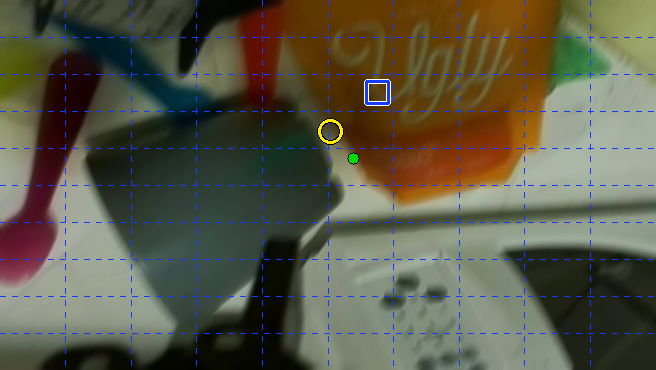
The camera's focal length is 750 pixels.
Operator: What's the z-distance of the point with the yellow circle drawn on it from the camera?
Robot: ~44 centimetres
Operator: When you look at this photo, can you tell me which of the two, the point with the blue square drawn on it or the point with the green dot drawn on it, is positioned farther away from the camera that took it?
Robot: The point with the green dot drawn on it
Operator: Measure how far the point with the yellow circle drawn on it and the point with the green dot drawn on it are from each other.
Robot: ~4 centimetres
